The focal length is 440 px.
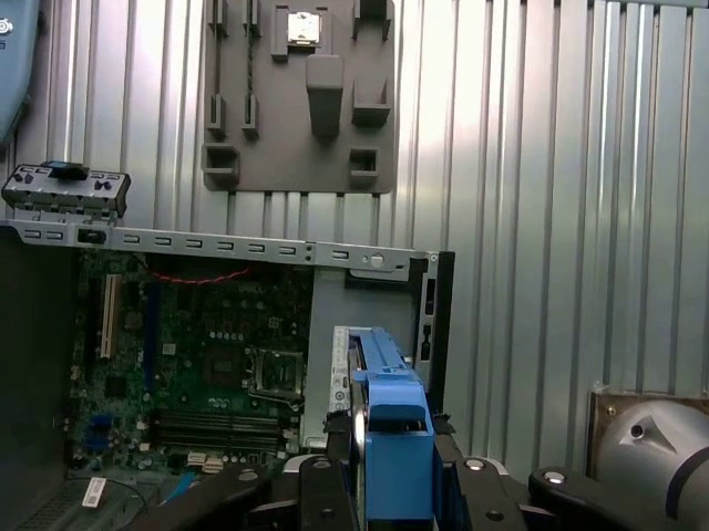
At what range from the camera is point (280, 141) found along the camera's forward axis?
1.560ft

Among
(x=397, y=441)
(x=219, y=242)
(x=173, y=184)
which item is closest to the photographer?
(x=397, y=441)

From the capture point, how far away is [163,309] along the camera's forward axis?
0.458 metres

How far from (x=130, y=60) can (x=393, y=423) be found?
511 millimetres

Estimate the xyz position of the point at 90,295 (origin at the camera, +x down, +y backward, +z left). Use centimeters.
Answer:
(2.5, -44.9, 27.3)

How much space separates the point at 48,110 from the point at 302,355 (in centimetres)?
38.4

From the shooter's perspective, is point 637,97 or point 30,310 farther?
point 637,97

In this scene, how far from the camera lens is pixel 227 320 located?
18.11 inches

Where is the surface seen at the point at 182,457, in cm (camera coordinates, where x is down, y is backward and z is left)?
(19.5, -45.5, 18.0)

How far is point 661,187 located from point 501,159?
19.3cm

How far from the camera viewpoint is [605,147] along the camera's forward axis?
0.501 meters

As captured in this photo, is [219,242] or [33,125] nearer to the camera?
[219,242]

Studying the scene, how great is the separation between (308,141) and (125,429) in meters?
0.363

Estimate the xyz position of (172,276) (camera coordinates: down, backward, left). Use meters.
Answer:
(0.003, -0.315, 0.131)

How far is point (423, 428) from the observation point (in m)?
0.136

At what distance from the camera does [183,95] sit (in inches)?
18.86

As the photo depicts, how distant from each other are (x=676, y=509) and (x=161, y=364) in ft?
1.714

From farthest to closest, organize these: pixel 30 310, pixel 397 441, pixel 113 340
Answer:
pixel 113 340 > pixel 30 310 > pixel 397 441

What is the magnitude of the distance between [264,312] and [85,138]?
0.899 feet

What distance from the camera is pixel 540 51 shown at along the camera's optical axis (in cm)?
49.8

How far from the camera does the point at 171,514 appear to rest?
0.293 ft

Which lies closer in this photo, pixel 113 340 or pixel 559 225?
pixel 113 340

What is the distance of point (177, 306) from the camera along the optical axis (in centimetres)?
45.7
